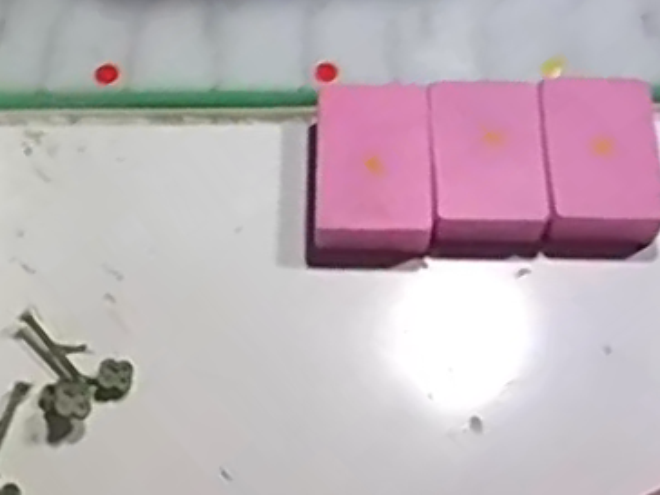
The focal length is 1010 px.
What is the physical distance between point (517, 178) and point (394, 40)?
3.70 inches

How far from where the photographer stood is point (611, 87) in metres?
0.406

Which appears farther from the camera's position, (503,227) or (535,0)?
(535,0)

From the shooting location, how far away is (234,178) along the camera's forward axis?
0.419 metres

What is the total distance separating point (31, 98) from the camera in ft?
1.416

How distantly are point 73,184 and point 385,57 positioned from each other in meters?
0.144

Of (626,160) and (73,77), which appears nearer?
(626,160)

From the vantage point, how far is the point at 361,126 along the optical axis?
0.407m

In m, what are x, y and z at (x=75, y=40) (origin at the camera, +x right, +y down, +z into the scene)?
(-0.112, -0.091, 0.442)

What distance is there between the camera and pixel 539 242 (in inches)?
15.57

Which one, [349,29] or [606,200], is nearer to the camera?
[606,200]

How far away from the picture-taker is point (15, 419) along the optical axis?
14.19 inches

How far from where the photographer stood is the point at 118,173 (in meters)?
0.420

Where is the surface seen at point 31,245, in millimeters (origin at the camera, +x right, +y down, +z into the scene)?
(-120, -1, 401)

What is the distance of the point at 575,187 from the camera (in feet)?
1.274

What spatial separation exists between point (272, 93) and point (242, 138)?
0.075 ft

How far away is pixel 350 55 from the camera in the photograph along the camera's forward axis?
0.443 meters

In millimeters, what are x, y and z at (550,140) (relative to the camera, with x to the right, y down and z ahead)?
(84, -41, 398)

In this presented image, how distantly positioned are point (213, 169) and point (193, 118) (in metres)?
0.028

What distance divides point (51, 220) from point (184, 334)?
0.077 metres

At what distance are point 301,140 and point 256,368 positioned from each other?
0.103 metres
